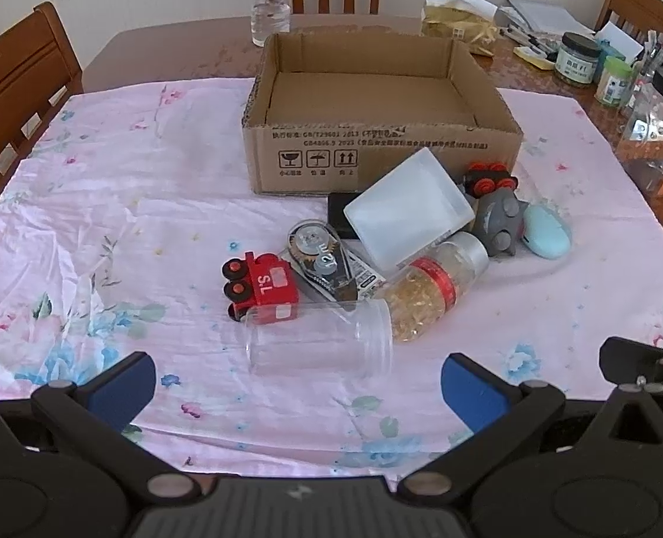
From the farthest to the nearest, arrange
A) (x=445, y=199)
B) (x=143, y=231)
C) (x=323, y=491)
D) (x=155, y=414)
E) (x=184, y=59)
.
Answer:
(x=184, y=59)
(x=143, y=231)
(x=445, y=199)
(x=155, y=414)
(x=323, y=491)

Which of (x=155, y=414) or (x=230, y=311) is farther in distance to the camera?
(x=230, y=311)

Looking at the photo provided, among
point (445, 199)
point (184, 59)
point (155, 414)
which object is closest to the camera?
point (155, 414)

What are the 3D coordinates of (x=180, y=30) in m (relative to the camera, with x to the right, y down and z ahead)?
(-0.278, -0.449, 0.702)

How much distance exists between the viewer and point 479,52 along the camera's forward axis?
64.6 cm

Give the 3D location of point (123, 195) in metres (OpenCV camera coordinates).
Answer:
(-0.207, -0.073, 0.398)

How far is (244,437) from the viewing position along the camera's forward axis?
26.3 cm

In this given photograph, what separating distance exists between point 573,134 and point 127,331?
57.2cm

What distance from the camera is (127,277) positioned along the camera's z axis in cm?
33.7

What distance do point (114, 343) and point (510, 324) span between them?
30.6 centimetres

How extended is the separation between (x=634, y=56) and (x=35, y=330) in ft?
5.386

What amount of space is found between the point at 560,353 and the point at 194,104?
49.2cm

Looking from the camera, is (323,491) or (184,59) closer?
(323,491)

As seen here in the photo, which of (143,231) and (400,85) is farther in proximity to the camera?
(400,85)

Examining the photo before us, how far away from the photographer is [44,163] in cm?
43.1

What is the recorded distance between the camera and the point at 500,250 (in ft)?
1.145

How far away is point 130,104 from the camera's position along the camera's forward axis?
0.510 meters

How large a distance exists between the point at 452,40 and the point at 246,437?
20.98 inches

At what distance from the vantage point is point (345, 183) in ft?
1.298

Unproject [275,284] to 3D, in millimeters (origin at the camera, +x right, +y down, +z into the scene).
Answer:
(-40, 11, 309)

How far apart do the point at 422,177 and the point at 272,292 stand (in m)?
0.139

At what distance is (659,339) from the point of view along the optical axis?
0.313 metres

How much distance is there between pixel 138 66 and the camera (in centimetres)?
60.3
